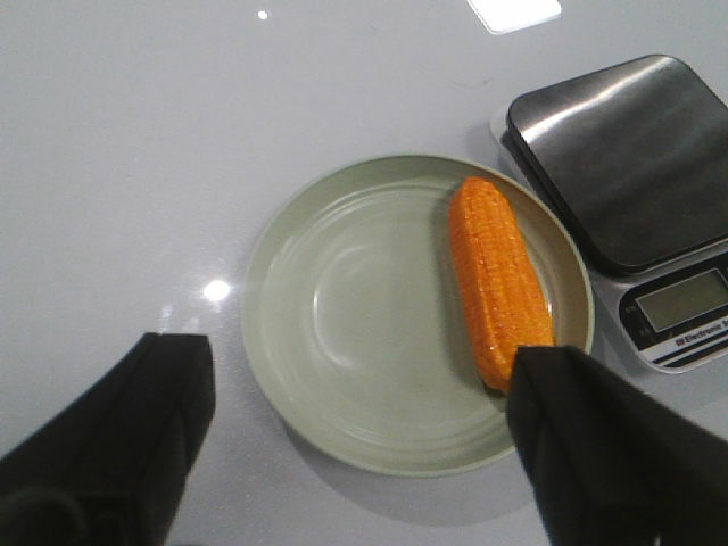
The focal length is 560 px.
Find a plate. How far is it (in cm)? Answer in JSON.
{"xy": [354, 306], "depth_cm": 33.7}
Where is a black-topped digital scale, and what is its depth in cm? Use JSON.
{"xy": [626, 158], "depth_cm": 35.0}
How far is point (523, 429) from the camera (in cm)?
10.0
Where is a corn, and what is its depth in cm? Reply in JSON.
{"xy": [495, 280], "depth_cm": 30.4}
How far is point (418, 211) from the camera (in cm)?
36.9
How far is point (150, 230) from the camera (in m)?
0.380
